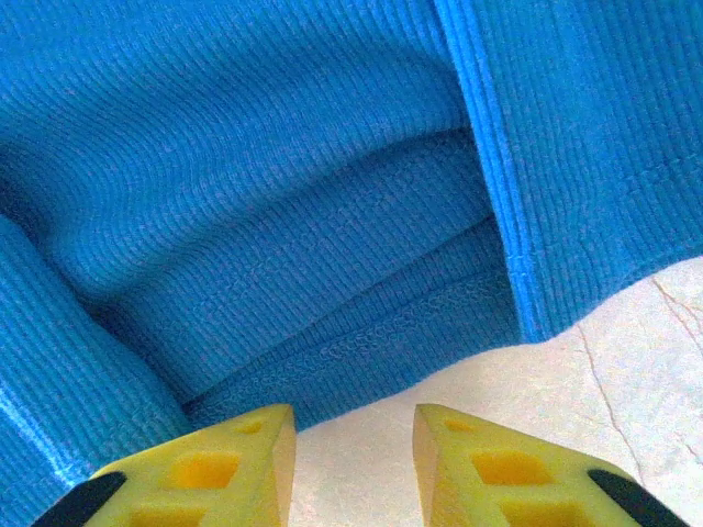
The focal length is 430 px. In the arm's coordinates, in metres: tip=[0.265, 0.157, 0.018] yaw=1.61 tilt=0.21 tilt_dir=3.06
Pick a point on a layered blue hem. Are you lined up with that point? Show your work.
Layered blue hem: at (363, 329)
Where the gripper would land: (352, 410)
Gap right in the image ≈ 0.003 m
Gap up in the image ≈ 0.020 m
Image right, in the arm's axes = (cos(yaw), sin(yaw)) = (cos(1.61), sin(1.61)) = (-0.039, 0.999)
Image up, in the arm's axes = (-sin(yaw), cos(yaw)) = (-0.999, -0.039)
Move = gap right × image right + gap up × image up = 0.003 × (-0.039, 0.999) + 0.020 × (-0.999, -0.039) = (-0.020, 0.002) m
New position = tip + move = (0.265, 0.157) + (-0.020, 0.002) = (0.245, 0.159) m
Length of the move = √((-0.020)² + 0.002²) = 0.02010 m
Lined up (within 0.02 m)? 0.02010 ≥ 0.02, so no
